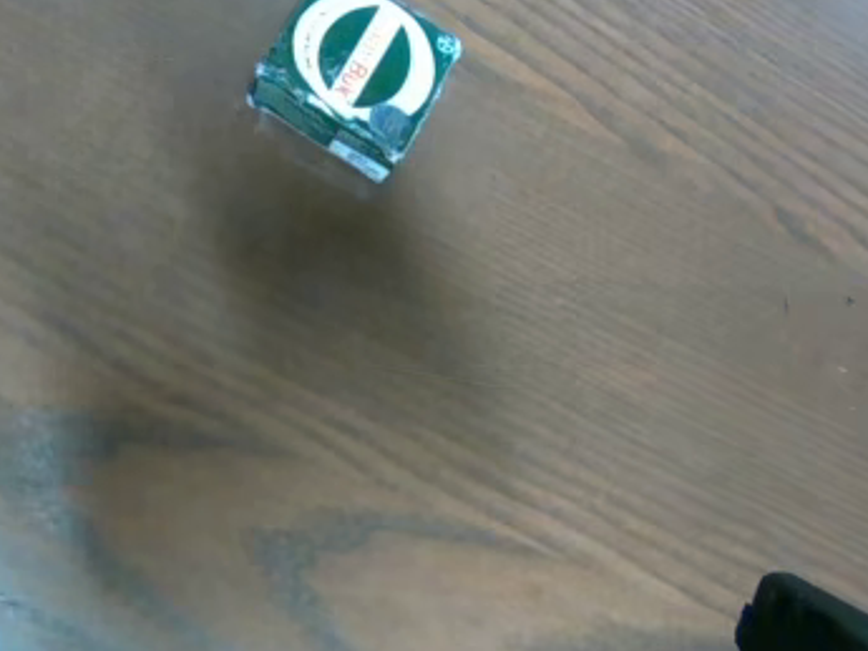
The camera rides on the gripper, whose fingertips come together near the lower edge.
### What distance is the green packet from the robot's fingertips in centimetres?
25.3

